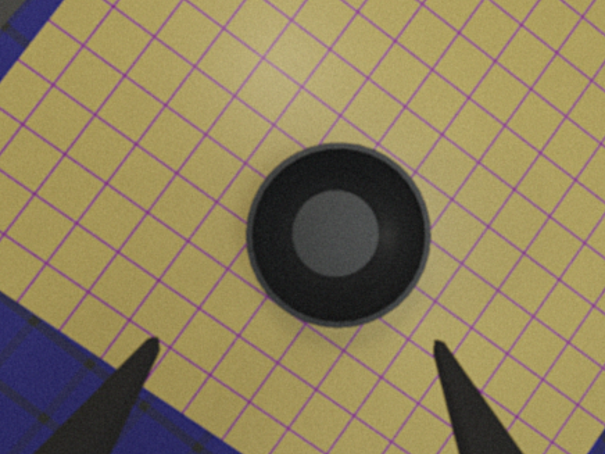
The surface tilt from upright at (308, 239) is 90 deg.
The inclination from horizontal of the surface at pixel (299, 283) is 53 deg.
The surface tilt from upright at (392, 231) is 43 deg.
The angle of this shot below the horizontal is 89 deg.
